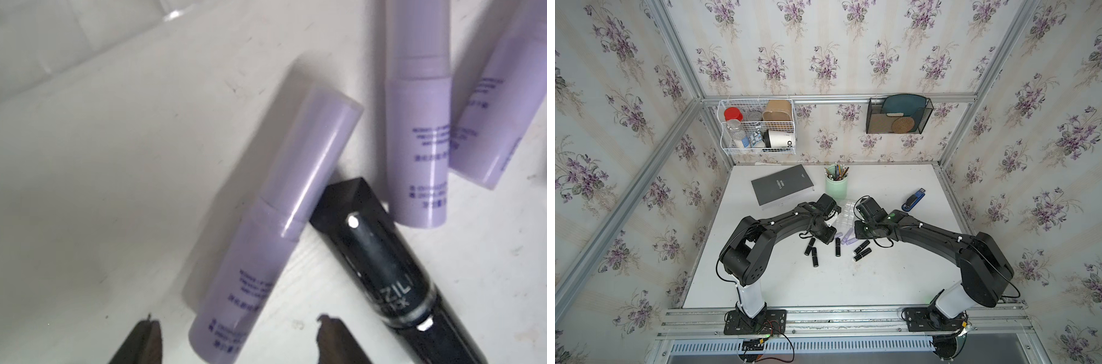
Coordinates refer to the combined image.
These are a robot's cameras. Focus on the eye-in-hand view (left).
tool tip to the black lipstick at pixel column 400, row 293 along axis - 1.3 cm
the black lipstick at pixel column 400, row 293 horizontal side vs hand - right
